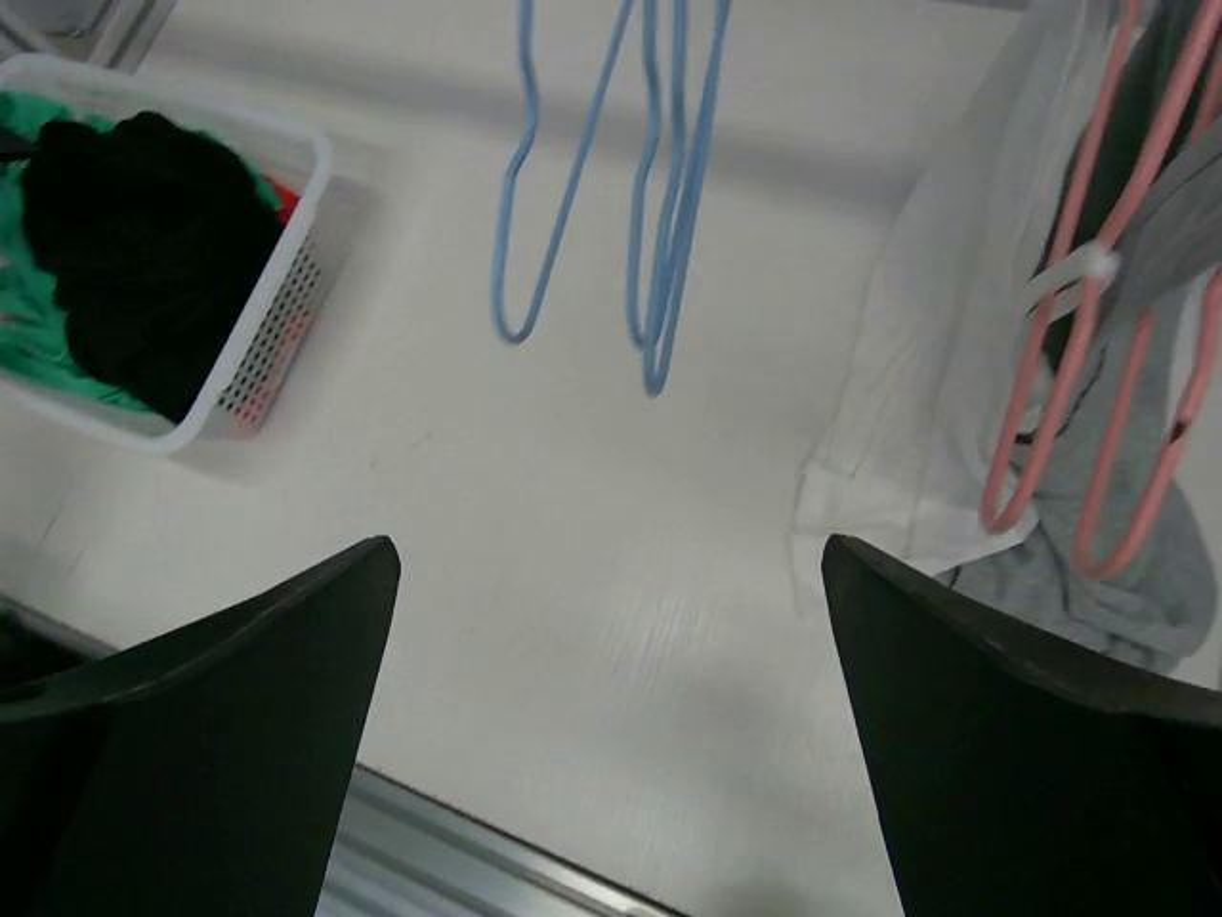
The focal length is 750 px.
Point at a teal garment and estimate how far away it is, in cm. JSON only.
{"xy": [35, 354], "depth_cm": 54.1}
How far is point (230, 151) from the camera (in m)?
0.550
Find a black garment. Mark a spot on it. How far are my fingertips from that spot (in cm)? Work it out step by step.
Where the fingertips would meet: at (606, 556), depth ≈ 14.9 cm
Black garment: at (155, 234), depth ≈ 49.6 cm
Ahead = object depth - fingertip depth = 49.6 - 14.9 = 34.7 cm
Right of the fingertips ≈ -30.6 cm
Down from the fingertips ≈ -17.5 cm
Straight-line distance = √(ahead² + right² + down²) = √(34.7² + (-30.6)² + (-17.5)²) = 49.5 cm
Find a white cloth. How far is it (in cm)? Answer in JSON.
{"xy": [892, 478], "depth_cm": 50.9}
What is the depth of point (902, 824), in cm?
11.3
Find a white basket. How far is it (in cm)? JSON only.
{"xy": [291, 151], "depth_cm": 55.9}
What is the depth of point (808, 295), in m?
0.554
